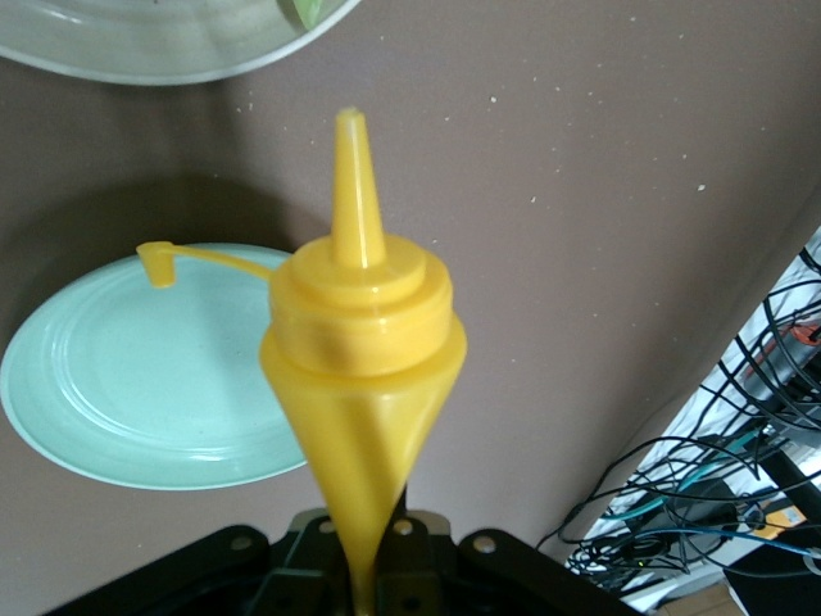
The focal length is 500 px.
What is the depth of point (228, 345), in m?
0.28
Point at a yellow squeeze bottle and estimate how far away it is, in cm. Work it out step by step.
Pixel: (363, 349)
Endpoints: (276, 392), (459, 323)
Size in pixels = √((459 − 276)² + (392 − 323)²) = 196 px
True size ≈ 4.6 cm
Distance from the camera = focal length × true size / size in pixels = 500 × 4.6 / 196 = 11.7 cm
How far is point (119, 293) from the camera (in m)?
0.23
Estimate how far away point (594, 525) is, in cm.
78.4
